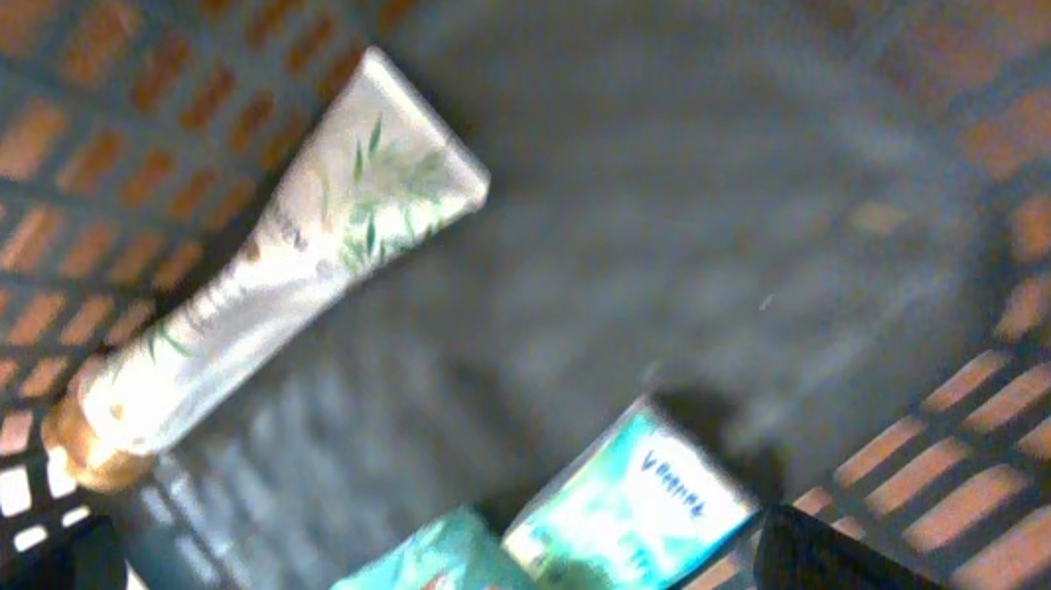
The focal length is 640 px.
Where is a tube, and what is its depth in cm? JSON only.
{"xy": [385, 180], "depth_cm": 24.4}
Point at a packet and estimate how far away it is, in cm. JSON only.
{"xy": [637, 512], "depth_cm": 23.0}
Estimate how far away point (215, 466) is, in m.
0.30
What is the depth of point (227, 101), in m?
0.22
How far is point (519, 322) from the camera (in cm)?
26.7
